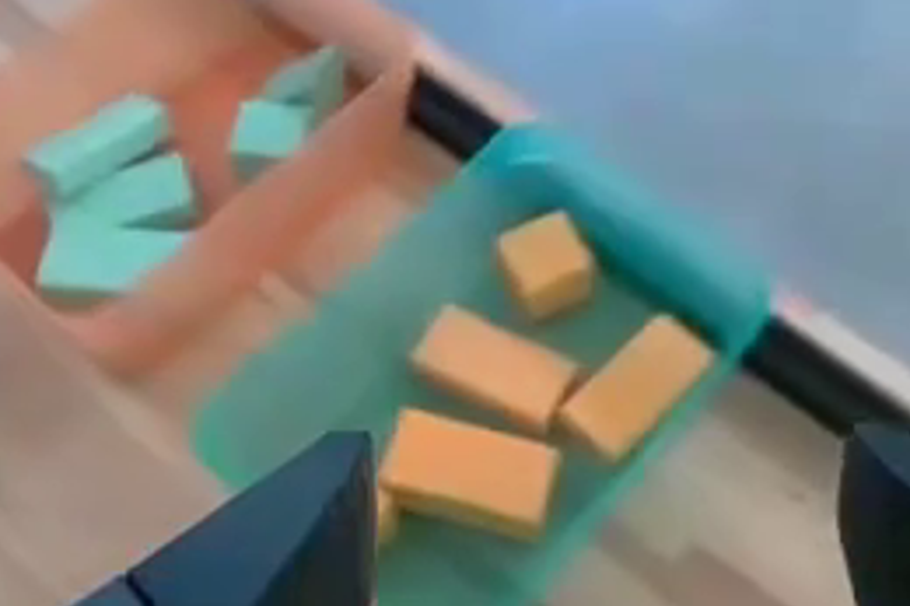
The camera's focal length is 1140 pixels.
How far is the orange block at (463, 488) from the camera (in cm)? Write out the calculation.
Physical size ≈ 3.5 cm
Opposite edges: (455, 521), (478, 430)
Size in the image = √((478 − 455)² + (521 − 430)²) = 94 px
Depth = focal length × physical size ÷ size in the image = 1140 × 3.5 ÷ 94 = 42.4 cm
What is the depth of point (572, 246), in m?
0.475
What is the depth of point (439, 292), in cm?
48.4
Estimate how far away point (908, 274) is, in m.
1.521
